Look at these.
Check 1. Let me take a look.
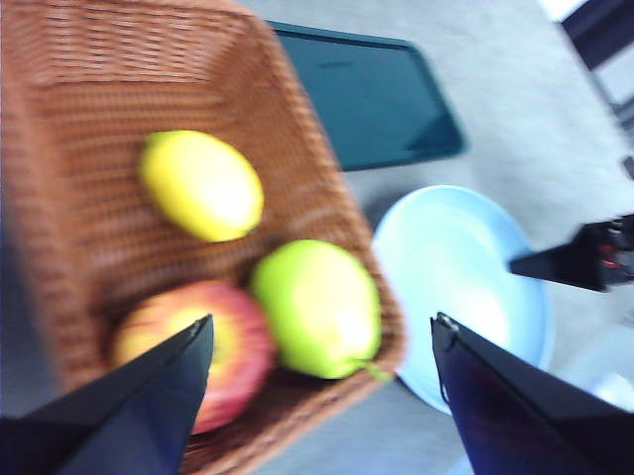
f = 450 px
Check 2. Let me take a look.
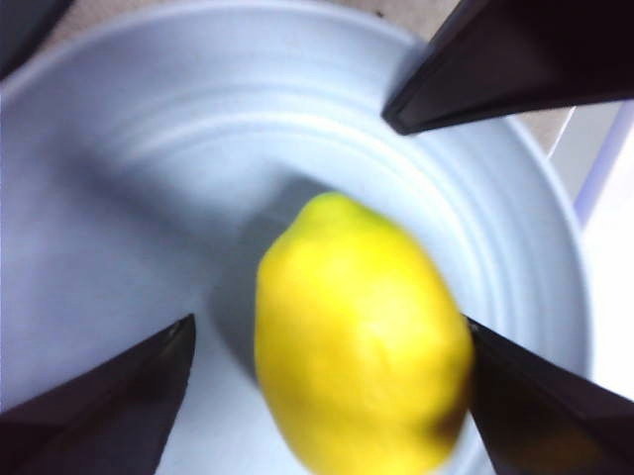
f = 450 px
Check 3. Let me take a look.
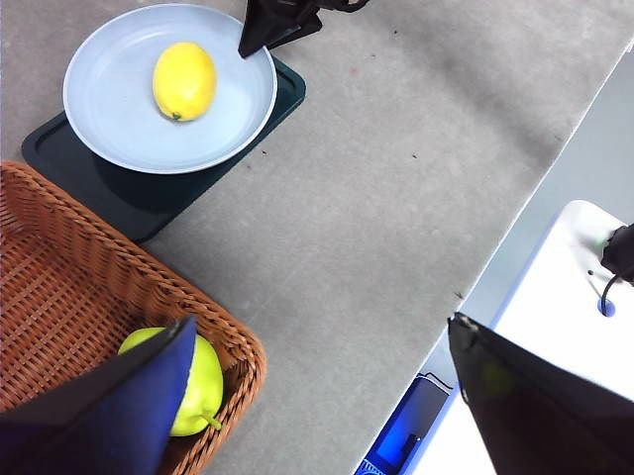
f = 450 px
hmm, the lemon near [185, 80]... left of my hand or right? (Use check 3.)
left
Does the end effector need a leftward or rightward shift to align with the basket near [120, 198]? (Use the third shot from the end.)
left
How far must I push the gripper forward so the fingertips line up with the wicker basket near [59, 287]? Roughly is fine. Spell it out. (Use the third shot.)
twenty-four centimetres
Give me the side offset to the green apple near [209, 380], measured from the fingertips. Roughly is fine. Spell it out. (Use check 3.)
eight centimetres to the left
